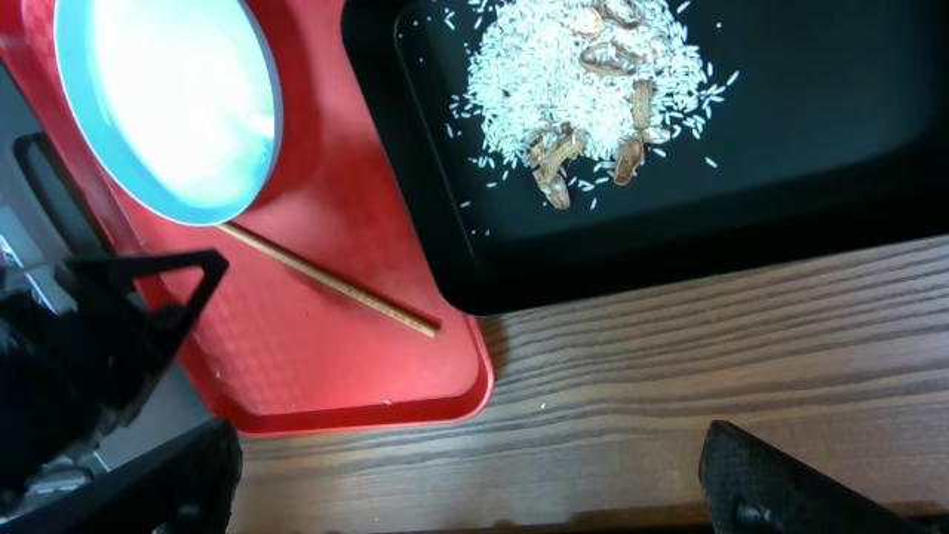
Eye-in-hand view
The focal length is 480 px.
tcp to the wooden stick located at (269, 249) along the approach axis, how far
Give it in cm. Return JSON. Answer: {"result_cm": 26.2}
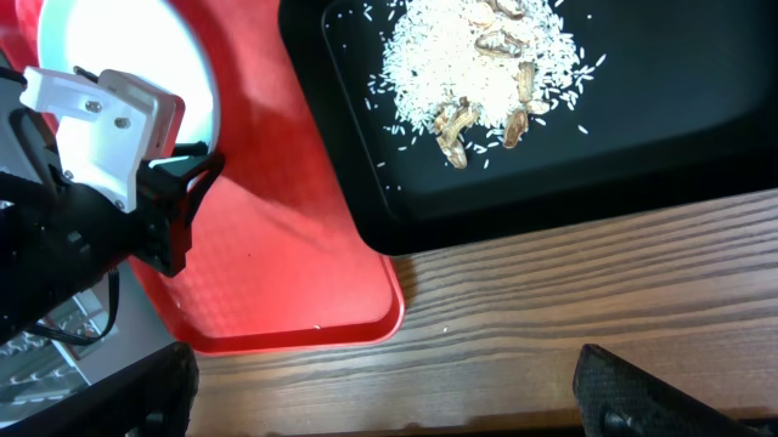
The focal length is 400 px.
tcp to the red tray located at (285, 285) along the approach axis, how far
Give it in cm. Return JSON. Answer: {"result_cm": 24.5}
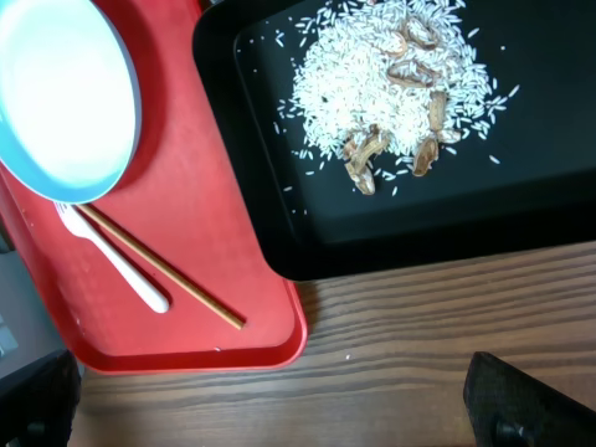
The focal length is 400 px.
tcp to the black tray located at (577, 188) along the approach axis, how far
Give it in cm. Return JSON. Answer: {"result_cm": 15.4}
